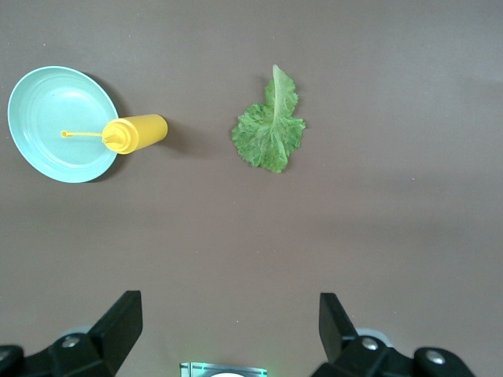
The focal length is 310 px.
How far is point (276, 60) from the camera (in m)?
0.499
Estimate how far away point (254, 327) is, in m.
0.647
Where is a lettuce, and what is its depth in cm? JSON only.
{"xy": [269, 129], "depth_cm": 51.6}
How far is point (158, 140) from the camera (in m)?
0.520
